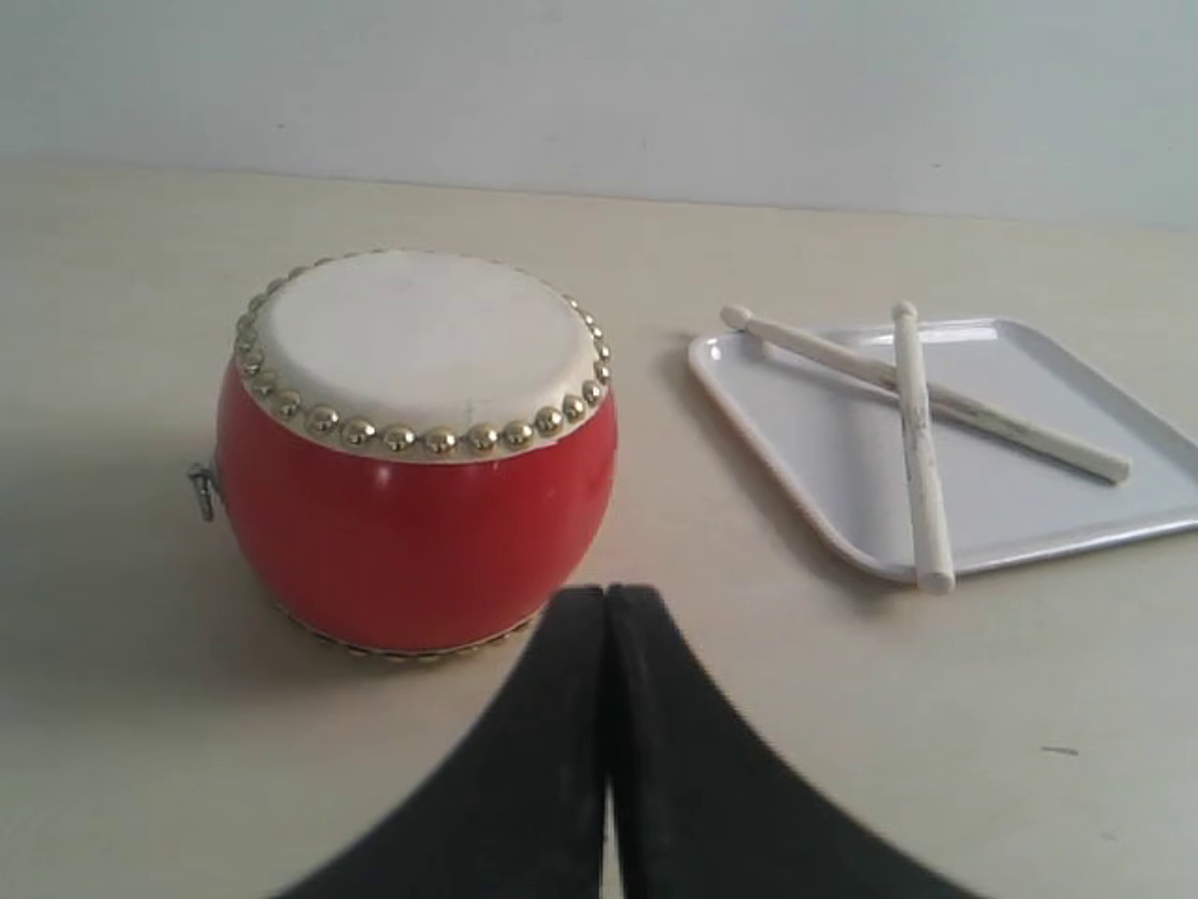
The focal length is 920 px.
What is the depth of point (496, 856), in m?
0.063
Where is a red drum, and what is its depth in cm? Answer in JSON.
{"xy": [416, 459], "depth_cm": 26.7}
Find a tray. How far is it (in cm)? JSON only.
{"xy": [1107, 506], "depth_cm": 45.9}
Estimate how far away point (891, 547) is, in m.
0.411
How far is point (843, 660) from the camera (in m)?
0.355
